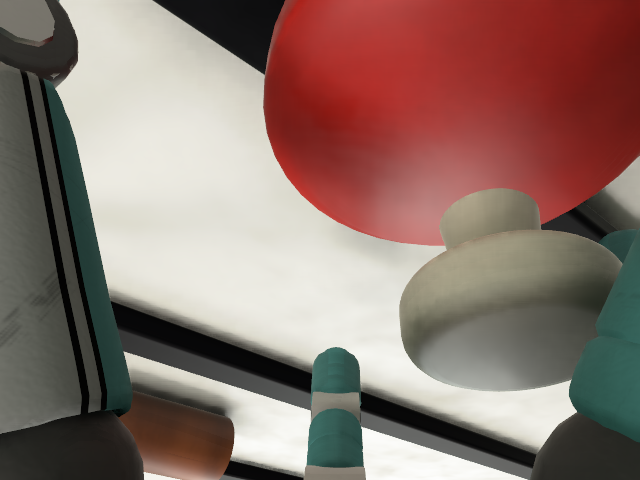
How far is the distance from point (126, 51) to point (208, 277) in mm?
112

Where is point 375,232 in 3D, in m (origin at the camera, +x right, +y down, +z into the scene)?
(0.013, -0.002, 0.125)

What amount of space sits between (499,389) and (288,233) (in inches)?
5.42

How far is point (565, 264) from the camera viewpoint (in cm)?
6.3

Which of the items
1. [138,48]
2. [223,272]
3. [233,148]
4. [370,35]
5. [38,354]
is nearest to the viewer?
[38,354]

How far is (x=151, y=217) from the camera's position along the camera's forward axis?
20.5 centimetres

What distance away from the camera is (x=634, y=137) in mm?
101

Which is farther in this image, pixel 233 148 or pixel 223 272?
pixel 223 272

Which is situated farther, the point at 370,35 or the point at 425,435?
the point at 425,435

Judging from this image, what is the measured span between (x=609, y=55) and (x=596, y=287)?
47mm

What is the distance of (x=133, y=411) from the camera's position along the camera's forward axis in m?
0.31

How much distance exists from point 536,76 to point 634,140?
2.7cm

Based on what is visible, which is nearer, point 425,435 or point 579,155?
point 579,155

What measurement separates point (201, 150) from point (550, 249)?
0.447ft

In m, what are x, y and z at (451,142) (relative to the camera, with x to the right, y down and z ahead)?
(0.026, -0.019, 0.103)

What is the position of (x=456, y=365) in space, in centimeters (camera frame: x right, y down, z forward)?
(2.0, 1.8, 7.6)

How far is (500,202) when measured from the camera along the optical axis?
8.0 centimetres

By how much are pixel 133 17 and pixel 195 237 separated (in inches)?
3.67

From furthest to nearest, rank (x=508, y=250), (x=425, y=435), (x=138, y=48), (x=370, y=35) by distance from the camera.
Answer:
(x=425, y=435), (x=138, y=48), (x=370, y=35), (x=508, y=250)

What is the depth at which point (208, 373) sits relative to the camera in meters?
0.28

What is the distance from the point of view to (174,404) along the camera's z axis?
0.34 m

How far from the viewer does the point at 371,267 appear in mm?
228

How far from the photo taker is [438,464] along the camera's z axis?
17.46 inches
